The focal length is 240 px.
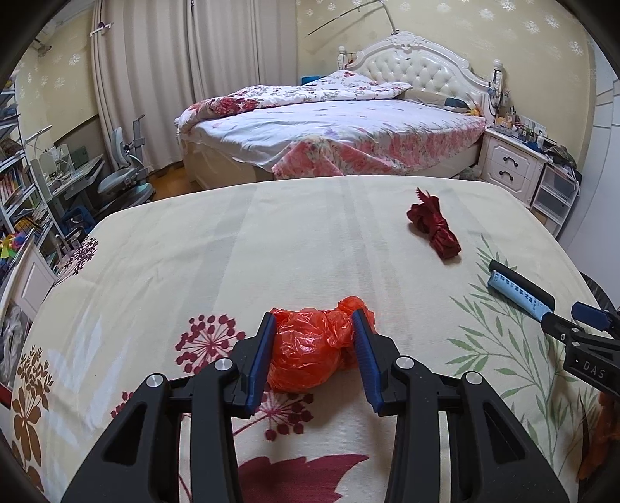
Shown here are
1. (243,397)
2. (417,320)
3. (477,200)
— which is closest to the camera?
(243,397)

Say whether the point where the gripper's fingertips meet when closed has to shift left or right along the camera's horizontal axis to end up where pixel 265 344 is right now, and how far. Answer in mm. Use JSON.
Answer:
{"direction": "left", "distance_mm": 20}

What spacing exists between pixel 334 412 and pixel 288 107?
1274 millimetres

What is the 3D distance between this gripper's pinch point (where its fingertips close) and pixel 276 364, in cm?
3.3

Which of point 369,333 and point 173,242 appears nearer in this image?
point 369,333

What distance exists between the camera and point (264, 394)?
0.127 metres

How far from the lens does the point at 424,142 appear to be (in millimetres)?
801

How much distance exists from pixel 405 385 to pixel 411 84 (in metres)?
2.533

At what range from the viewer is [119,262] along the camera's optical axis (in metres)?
0.224

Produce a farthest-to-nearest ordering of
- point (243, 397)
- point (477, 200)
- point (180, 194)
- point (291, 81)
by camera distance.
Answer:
1. point (291, 81)
2. point (180, 194)
3. point (477, 200)
4. point (243, 397)

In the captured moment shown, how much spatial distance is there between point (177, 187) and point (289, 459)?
230.8 centimetres

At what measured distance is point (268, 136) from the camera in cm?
61.6

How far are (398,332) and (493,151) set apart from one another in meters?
1.849

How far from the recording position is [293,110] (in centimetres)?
92.1

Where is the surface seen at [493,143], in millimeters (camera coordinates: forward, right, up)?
(1191, 1296, 844)

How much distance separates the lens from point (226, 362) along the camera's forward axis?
7.5cm

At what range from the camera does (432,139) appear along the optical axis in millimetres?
825

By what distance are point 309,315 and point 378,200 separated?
0.680 feet

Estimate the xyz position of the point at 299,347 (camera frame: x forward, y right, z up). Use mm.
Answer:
(109, -7, -42)

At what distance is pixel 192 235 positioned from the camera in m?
0.249

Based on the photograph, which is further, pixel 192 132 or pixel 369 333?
pixel 192 132

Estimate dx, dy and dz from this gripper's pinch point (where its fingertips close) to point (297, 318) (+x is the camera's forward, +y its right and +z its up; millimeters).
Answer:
(-12, -8, 5)

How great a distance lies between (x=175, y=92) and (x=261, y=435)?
283.2 centimetres

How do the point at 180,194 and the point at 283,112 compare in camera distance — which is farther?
the point at 180,194

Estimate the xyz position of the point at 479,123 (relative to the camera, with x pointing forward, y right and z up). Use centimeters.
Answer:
(115.9, 117.5, 96.5)

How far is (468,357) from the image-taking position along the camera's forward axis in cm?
13.1

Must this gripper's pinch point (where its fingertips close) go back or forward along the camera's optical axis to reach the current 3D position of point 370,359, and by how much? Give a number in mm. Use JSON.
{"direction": "back", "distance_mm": 49}
